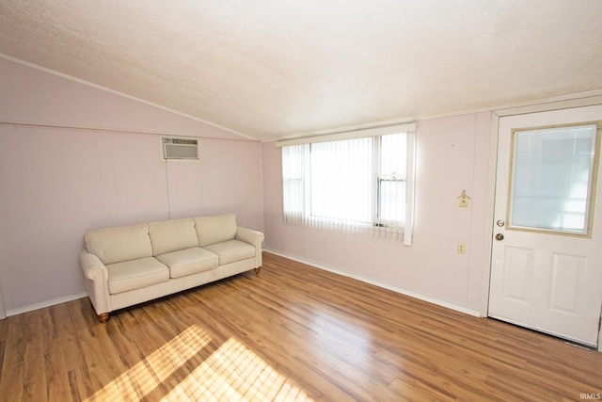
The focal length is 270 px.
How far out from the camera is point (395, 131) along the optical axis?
3.16 m

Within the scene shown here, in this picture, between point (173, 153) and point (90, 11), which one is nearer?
point (90, 11)

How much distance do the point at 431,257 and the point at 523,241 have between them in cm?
87

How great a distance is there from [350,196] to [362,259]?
2.93 feet

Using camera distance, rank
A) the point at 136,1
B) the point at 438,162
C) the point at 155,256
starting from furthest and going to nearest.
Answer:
1. the point at 155,256
2. the point at 438,162
3. the point at 136,1

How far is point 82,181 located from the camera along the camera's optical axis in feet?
10.8

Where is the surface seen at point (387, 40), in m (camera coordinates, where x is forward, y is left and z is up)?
(1.81, -0.57, 1.07)

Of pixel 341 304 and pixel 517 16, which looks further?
pixel 341 304

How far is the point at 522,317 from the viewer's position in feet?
8.50

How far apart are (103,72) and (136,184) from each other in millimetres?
1419

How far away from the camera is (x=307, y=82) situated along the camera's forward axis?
2.56 m

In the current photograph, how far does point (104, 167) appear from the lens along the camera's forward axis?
3.45m

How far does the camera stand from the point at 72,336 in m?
2.54

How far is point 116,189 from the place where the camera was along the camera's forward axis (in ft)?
11.6

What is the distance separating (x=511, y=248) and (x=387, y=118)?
1.85 meters

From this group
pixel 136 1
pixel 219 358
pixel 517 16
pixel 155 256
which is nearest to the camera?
pixel 517 16

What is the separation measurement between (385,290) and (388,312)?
56 cm

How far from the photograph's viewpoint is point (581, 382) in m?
1.90

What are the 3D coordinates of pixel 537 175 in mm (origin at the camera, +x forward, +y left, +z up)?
(2449, -2142, 230)

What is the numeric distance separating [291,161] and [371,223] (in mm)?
1745

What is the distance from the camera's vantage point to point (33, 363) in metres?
2.18

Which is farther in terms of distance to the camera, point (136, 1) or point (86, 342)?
point (86, 342)

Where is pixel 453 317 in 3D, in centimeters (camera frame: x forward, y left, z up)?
(279, -157, -120)
